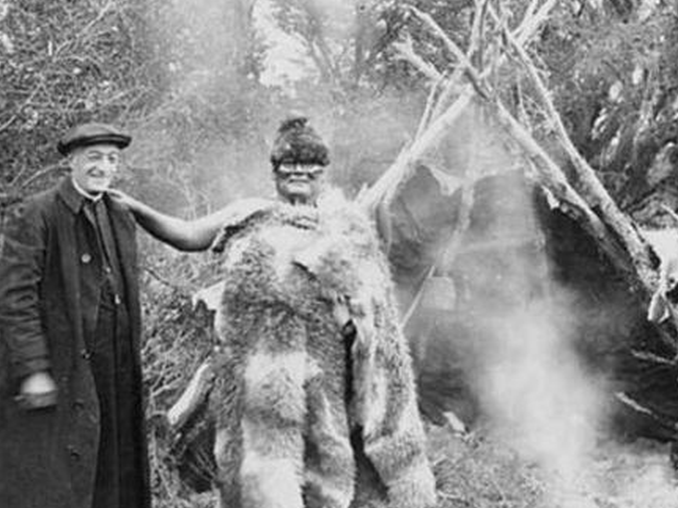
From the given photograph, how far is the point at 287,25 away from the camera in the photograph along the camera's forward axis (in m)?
6.61

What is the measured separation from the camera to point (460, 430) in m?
6.30

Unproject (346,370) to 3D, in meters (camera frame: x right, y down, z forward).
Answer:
(0.03, 0.47, 4.33)

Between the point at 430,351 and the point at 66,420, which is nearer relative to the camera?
the point at 66,420

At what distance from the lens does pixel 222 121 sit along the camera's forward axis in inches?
245

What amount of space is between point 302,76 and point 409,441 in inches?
116

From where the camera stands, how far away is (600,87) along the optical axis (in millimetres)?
7121

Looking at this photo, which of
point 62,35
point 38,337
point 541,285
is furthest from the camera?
point 541,285

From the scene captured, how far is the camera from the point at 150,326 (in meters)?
5.41

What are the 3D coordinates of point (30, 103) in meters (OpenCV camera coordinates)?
(-1.44, -0.70, 5.15)

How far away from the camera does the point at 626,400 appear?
618 cm

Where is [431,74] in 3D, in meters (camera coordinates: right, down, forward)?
(0.53, -1.02, 6.08)

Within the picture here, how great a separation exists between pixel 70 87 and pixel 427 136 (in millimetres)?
1822

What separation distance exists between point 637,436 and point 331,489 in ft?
9.07

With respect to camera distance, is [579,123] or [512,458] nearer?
[512,458]

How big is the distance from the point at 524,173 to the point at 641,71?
1.55 m

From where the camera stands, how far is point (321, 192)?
15.2 ft

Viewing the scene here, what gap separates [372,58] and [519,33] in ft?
3.39

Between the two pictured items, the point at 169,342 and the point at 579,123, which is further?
the point at 579,123

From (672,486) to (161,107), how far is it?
3.44 metres

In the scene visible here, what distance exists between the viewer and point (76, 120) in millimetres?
5357

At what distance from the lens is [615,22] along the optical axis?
272 inches

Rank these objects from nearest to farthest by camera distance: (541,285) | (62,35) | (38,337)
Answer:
1. (38,337)
2. (62,35)
3. (541,285)
